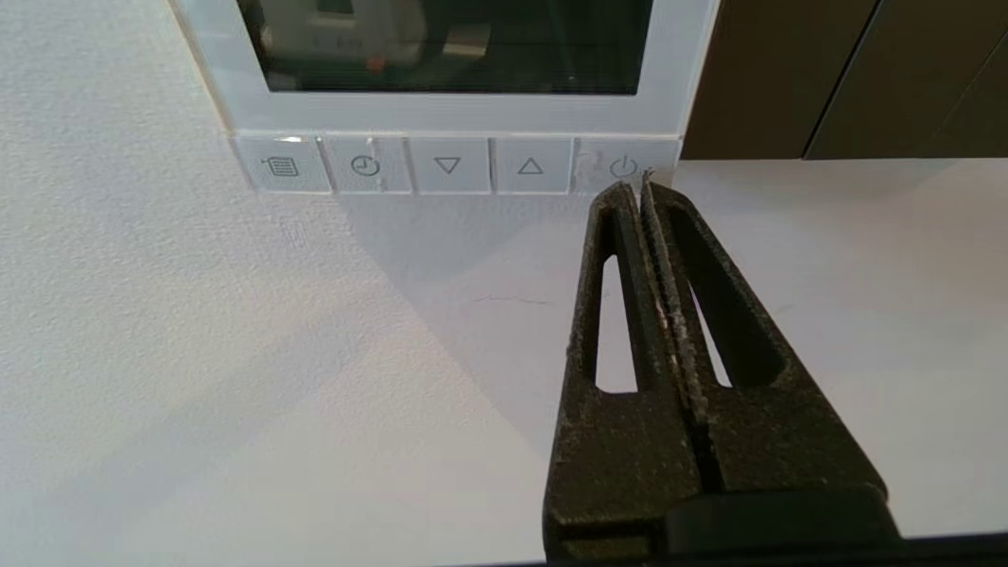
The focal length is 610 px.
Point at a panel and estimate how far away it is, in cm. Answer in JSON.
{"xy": [693, 9], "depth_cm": 9.6}
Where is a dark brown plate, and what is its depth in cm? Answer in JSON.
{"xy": [892, 19], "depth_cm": 10.7}
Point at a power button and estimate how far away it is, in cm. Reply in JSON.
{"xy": [623, 167], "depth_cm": 11.9}
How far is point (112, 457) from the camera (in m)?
0.233
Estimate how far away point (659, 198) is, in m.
0.118
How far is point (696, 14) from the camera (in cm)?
9.7
